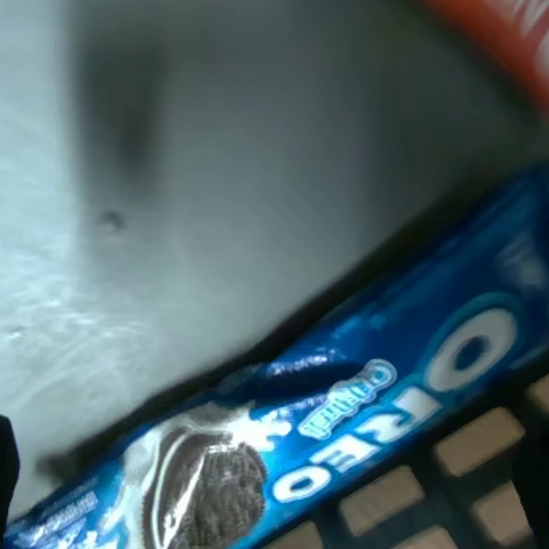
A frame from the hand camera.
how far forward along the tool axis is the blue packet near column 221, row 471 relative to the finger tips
Around 37 millimeters
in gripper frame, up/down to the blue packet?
48 millimeters down
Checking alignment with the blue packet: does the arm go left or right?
Left
